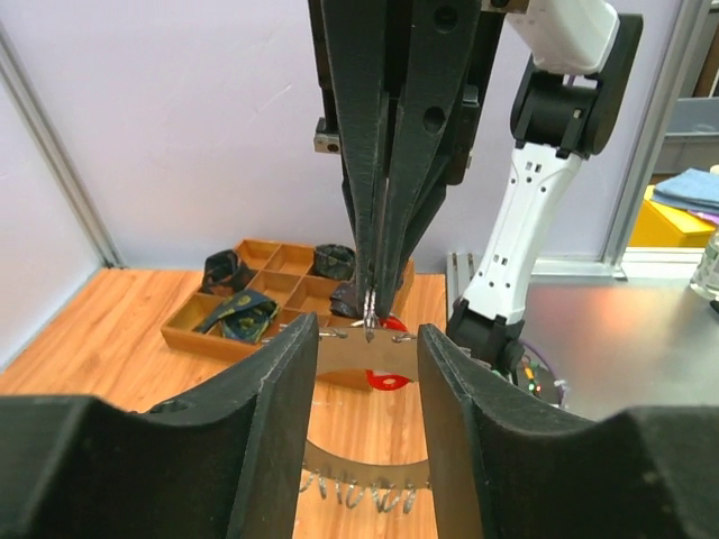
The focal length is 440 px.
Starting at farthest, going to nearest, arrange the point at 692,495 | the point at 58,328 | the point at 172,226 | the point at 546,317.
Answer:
the point at 172,226 → the point at 58,328 → the point at 546,317 → the point at 692,495

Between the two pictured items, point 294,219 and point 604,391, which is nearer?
point 604,391

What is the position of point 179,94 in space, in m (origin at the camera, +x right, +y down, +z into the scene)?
(-0.313, -0.298, 0.726)

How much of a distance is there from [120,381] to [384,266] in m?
0.642

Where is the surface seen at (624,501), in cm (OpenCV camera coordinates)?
(2.0, 1.7, 3.3)

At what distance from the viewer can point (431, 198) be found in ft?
0.700

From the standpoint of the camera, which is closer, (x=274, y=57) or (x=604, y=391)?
(x=604, y=391)

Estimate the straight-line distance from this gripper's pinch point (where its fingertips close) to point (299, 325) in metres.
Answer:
0.026

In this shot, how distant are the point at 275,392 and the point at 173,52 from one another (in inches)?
30.07

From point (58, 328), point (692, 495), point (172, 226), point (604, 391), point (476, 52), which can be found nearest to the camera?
point (692, 495)

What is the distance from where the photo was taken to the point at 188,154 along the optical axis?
0.792m

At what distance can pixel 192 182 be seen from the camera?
82.5 centimetres

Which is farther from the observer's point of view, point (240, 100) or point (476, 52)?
point (240, 100)

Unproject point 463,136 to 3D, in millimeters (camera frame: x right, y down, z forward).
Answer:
(43, -61, 196)

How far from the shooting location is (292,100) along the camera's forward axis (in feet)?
2.332

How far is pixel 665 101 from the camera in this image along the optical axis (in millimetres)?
630

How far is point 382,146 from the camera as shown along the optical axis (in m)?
0.170

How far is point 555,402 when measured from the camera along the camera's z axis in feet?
1.903

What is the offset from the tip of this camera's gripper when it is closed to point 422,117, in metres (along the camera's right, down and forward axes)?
(0.021, -0.076, 0.011)

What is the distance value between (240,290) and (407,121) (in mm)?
626

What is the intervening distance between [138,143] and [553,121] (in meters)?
0.701

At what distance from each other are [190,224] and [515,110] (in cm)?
67.0

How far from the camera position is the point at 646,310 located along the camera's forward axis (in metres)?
0.702

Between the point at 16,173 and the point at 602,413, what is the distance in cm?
99.6

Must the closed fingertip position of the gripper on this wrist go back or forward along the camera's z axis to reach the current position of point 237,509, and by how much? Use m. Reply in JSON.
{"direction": "back", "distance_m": 0.082}

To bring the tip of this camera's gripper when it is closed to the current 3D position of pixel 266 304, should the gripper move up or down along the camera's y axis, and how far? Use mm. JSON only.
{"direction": "down", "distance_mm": 30}

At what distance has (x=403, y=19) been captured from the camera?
151 mm
